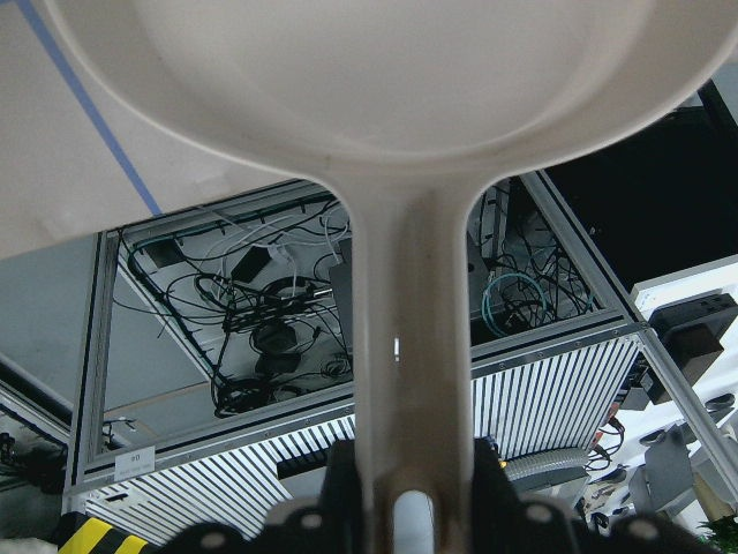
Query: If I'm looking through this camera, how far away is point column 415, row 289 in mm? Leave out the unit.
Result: 146
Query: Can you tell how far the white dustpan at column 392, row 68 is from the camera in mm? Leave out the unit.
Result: 208
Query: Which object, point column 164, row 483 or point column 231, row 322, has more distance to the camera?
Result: point column 231, row 322
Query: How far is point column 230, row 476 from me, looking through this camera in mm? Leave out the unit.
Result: 1084
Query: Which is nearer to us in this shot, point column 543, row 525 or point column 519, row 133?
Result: point column 543, row 525
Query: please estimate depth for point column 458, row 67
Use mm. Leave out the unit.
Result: 207
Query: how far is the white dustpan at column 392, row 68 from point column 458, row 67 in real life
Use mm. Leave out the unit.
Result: 25
